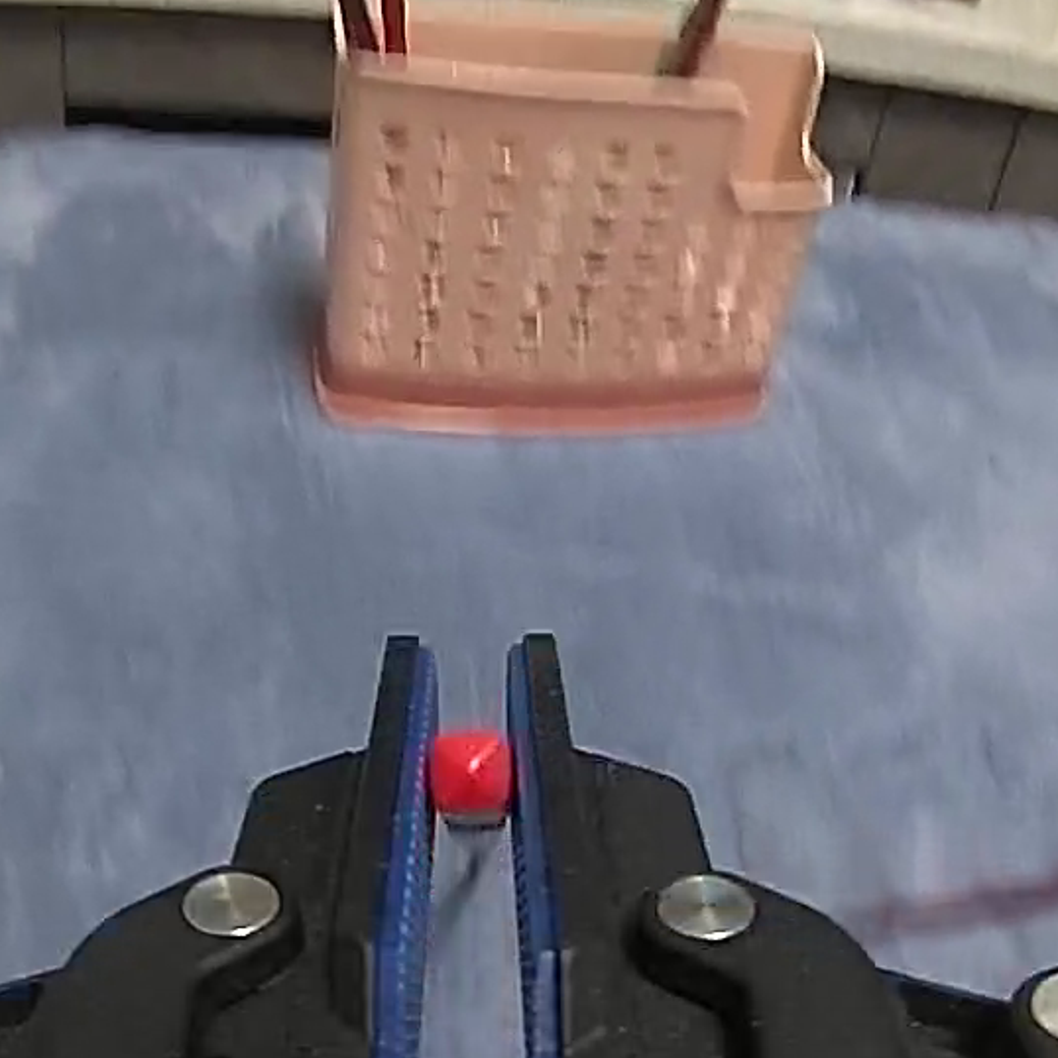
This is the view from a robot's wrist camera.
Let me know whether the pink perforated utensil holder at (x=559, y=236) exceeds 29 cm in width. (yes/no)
no

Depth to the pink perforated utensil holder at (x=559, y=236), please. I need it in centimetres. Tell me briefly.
42.1 cm from the camera.

